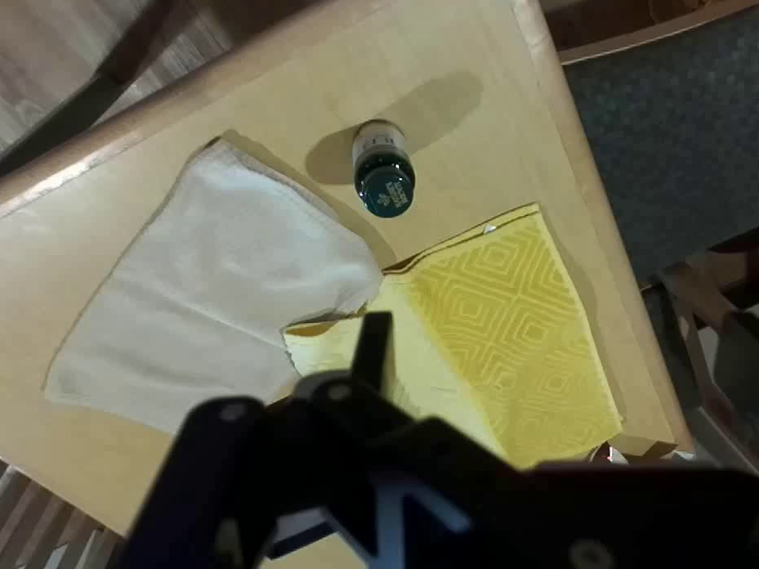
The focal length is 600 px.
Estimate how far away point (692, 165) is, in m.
0.957
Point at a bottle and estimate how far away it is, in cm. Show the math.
Location: (383, 173)
Endpoints: (354, 170), (411, 166)
Apparent size = sqrt((411 - 354)^2 + (170 - 166)^2) = 57 px
Physical size: about 4.6 cm
Distance = focal length * physical size / apparent size = 600 * 4.6 / 57 = 48.4 cm
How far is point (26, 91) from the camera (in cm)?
126.4
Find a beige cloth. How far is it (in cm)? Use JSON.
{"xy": [242, 265], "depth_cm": 59.3}
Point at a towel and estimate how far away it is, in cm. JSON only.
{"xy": [496, 369], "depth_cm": 71.4}
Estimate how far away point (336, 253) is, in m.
0.586
